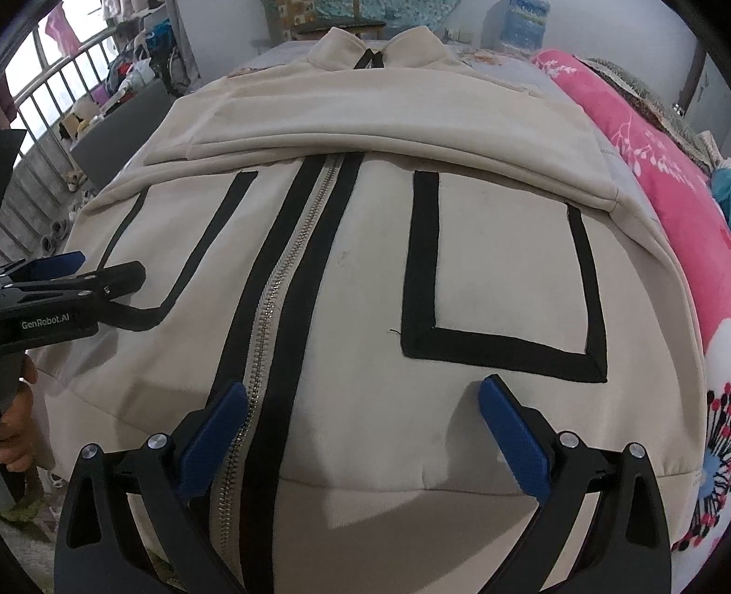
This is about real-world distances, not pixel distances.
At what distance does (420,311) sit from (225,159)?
0.584ft

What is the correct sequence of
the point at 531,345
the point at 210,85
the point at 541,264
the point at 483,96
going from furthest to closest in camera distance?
the point at 210,85
the point at 483,96
the point at 541,264
the point at 531,345

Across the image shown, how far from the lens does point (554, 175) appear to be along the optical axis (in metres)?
0.152

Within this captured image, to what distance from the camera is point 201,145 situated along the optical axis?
18.1 centimetres

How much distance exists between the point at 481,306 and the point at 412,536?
0.106m

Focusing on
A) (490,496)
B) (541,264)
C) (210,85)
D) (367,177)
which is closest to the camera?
(490,496)

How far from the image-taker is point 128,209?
174mm

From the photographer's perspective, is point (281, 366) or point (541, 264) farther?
point (541, 264)

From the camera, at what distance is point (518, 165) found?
158 millimetres

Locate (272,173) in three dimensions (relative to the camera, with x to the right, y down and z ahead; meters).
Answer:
(-0.063, -0.085, 0.176)

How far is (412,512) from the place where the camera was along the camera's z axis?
0.281 ft

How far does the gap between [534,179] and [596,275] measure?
7.6 centimetres

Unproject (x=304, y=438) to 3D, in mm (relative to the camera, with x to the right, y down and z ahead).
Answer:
(-24, 55, 100)

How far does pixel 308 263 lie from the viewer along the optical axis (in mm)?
139

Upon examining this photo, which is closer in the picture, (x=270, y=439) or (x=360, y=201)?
(x=270, y=439)

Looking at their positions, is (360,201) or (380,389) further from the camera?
(360,201)

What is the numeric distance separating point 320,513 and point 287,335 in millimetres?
77

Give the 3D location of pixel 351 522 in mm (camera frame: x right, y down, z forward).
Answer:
(-5, 86, 84)

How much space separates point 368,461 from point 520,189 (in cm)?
18.5

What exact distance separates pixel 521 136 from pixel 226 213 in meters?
0.219

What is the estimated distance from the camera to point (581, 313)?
4.87 inches

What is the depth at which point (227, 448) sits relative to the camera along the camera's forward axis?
8.5cm

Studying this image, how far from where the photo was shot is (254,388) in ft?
0.359
